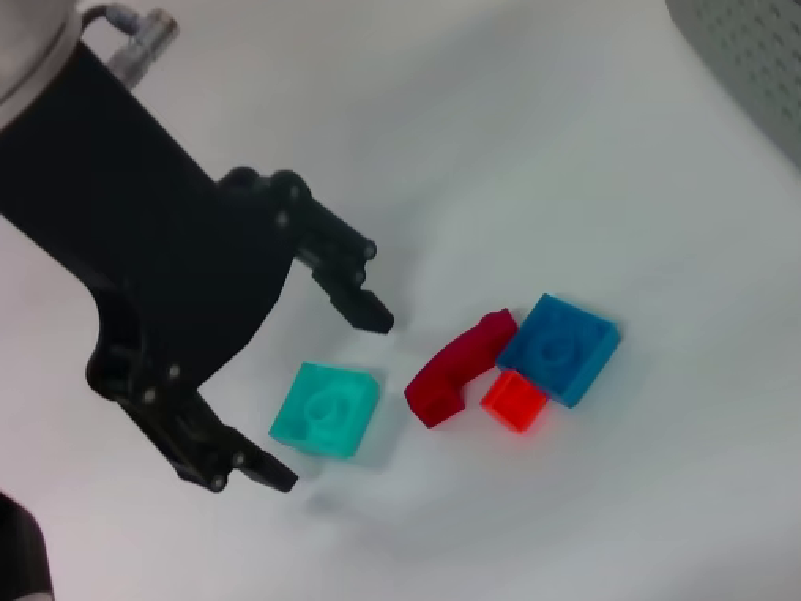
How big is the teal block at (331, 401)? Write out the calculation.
Actual size ~ 3.5 cm
Opposite edges: (307, 453), (348, 368)
Size in pixels = sqrt((348 - 307)**2 + (453 - 368)**2) = 94 px
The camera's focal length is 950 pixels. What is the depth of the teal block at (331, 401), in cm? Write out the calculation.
Depth = focal length * actual size / size in pixels = 950 * 3.5 / 94 = 35.4 cm
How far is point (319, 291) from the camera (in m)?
0.403
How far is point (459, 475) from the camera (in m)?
0.334
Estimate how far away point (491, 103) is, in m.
0.420
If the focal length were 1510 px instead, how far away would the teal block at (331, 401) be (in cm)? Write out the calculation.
Depth = focal length * actual size / size in pixels = 1510 * 3.5 / 94 = 56.2 cm
